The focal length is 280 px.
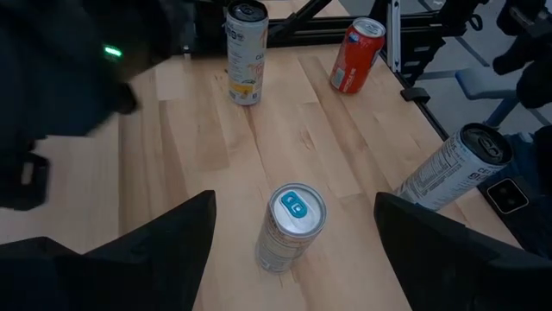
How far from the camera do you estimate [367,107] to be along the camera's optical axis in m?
0.527

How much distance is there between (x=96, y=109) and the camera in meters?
0.141

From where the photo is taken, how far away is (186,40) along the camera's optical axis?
1.729ft

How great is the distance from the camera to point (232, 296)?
31.7cm

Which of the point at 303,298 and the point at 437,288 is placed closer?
the point at 437,288

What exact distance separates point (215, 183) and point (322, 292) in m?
0.199

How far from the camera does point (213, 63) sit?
1.768ft

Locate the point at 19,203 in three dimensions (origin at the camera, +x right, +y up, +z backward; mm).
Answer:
(-168, -29, -179)

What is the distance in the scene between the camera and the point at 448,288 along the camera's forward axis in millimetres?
70

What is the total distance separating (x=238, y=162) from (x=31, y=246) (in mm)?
280

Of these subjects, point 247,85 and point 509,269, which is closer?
point 509,269

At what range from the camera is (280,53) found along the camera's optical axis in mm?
585

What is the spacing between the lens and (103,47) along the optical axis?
0.124 m

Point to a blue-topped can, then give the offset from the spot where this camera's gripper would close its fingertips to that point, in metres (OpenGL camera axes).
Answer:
[291,226], offset (0.001, -0.039, -0.126)

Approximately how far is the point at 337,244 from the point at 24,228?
0.353m

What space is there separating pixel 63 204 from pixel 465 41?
2.931 m

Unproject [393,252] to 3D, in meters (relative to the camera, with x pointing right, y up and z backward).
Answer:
(0.039, -0.032, -0.094)

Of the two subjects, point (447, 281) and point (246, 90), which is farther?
point (246, 90)
